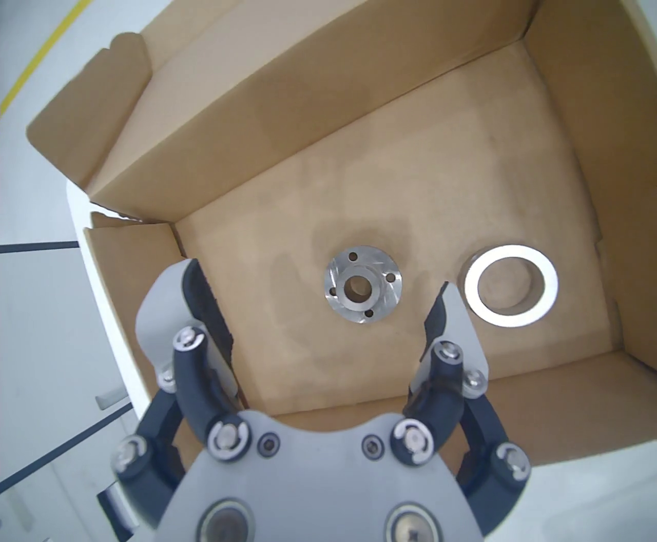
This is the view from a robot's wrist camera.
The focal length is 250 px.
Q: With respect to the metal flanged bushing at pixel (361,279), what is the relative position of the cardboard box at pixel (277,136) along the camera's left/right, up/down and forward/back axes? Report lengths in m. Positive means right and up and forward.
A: -0.059, 0.097, -0.016
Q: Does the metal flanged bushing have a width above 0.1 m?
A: no
